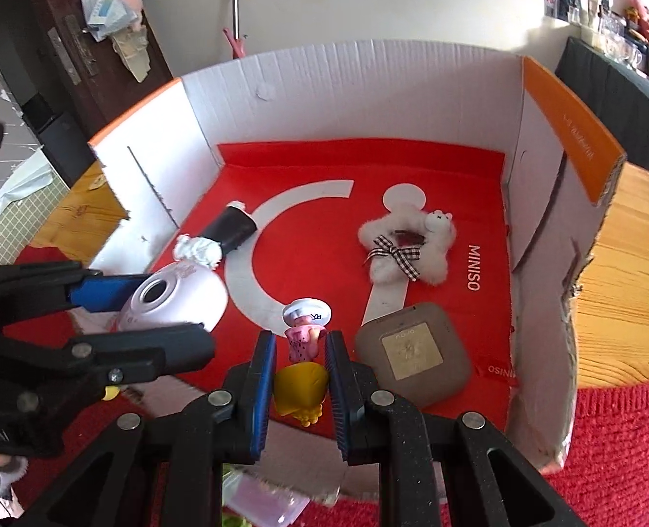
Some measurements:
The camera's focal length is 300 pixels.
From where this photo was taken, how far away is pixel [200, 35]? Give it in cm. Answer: Approximately 98.3 cm.
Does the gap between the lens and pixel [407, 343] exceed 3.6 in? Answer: Yep
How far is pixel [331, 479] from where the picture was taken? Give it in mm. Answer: 77 mm, roughly.
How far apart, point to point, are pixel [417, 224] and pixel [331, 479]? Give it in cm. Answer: Approximately 14.5 cm.
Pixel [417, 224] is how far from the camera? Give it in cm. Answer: Estimated at 17.7 cm.
